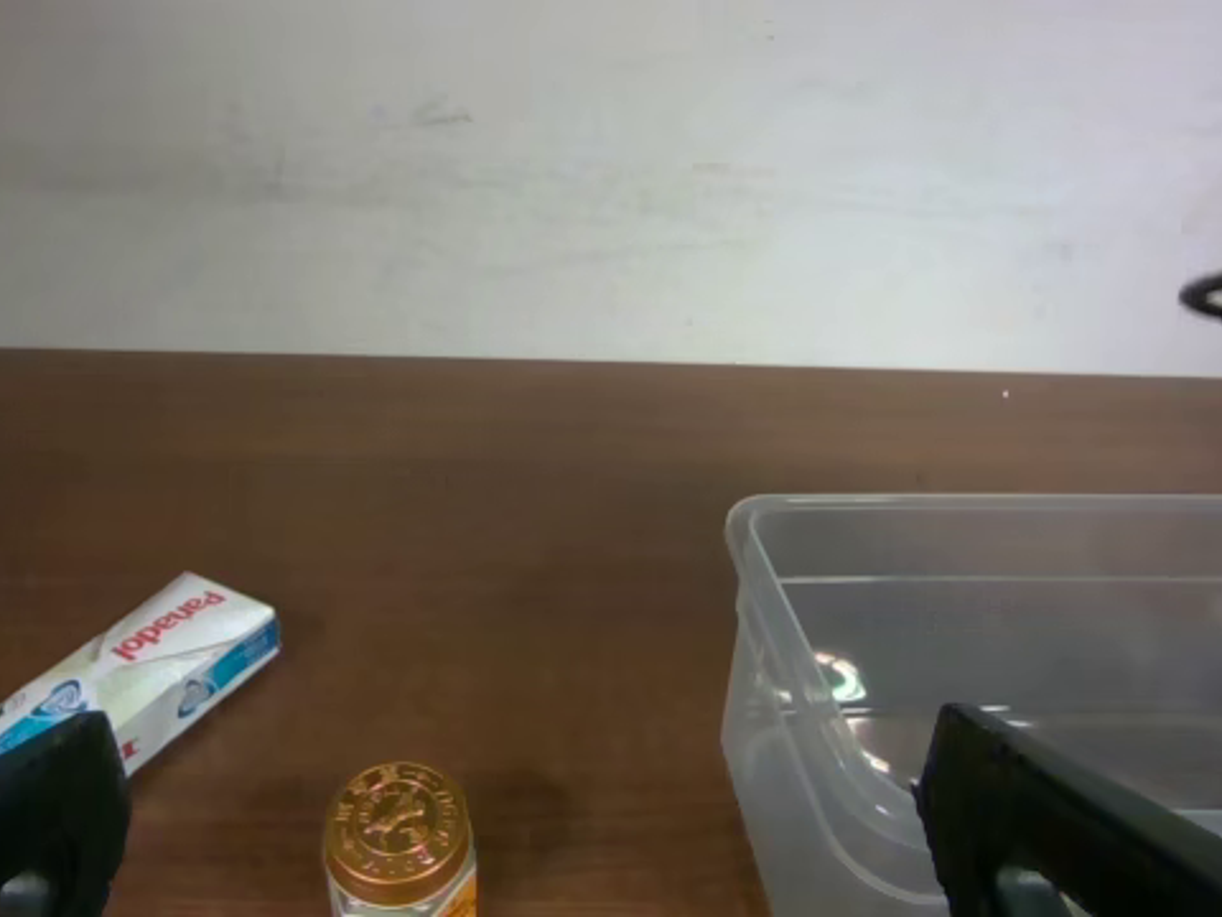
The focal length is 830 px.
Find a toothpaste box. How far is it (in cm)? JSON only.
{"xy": [187, 648], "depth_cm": 31.1}
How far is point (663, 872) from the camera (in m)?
0.27
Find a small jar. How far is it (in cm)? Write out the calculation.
Pixel: (403, 867)
Opposite edges: (324, 839), (472, 839)
Apparent span = 472 - 324 = 148 px
Physical span ≈ 4.0 cm
Distance from the camera = focal length · physical span / apparent span = 830 · 4.0 / 148 = 22.4 cm
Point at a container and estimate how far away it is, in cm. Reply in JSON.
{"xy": [1098, 615], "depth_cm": 31.2}
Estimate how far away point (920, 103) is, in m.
0.57
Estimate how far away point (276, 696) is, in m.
0.33
